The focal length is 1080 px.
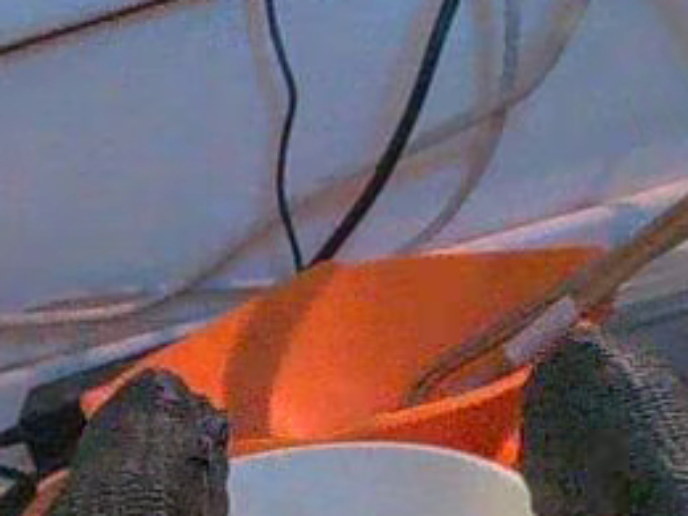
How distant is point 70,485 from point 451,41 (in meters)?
0.480

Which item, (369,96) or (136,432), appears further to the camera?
(369,96)

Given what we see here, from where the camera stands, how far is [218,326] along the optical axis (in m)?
0.463

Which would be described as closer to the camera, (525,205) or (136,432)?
(136,432)

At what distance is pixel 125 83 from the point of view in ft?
1.765

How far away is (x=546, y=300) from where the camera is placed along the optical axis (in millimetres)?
382

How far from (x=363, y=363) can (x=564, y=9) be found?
0.689 feet

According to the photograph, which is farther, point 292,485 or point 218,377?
point 218,377

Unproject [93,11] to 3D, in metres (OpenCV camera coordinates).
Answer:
(-0.122, -0.118, 0.522)

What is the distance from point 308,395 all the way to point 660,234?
16.5 cm

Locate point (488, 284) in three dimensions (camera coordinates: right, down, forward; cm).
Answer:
(5.9, 1.2, 45.4)

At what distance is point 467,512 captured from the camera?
0.749 feet

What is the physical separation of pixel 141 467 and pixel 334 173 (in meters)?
0.465

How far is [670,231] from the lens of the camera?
1.185 feet

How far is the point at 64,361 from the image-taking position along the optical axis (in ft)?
1.834

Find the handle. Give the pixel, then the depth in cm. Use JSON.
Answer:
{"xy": [686, 210], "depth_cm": 35.8}

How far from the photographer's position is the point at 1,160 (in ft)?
1.789

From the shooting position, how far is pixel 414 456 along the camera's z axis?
0.248m
